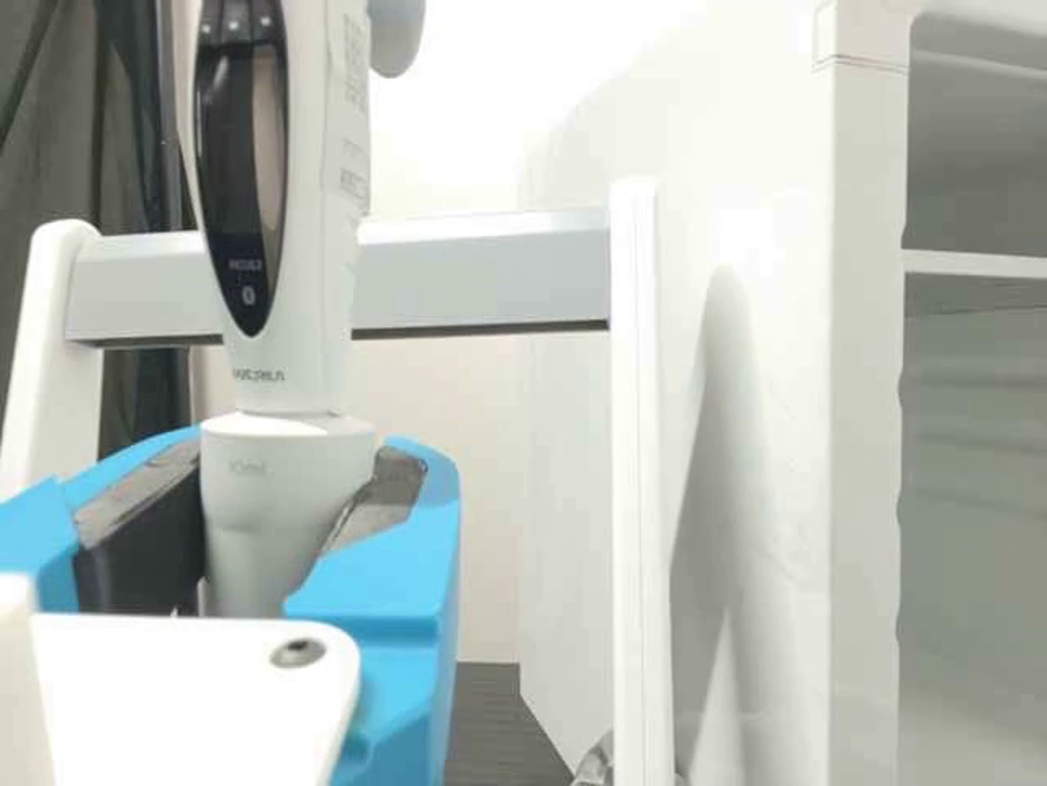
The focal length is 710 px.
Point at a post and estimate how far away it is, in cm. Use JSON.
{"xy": [638, 477], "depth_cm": 26.6}
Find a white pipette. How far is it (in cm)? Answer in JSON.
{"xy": [311, 311], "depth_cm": 10.9}
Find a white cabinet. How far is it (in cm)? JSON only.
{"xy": [745, 411], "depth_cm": 29.7}
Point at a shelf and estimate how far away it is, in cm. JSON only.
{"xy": [984, 264], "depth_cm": 30.0}
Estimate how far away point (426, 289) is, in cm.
30.1
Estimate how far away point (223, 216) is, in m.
0.103
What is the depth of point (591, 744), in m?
0.434
